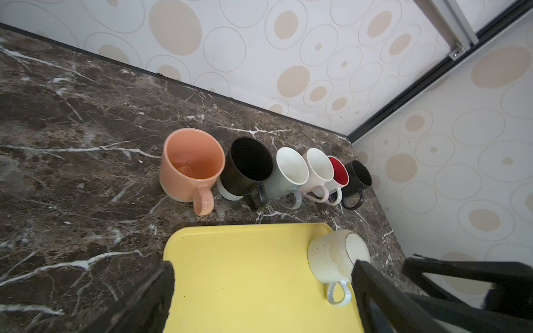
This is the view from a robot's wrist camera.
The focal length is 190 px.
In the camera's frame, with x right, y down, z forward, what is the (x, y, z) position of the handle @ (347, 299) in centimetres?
(15.2, 22.6, 34.2)
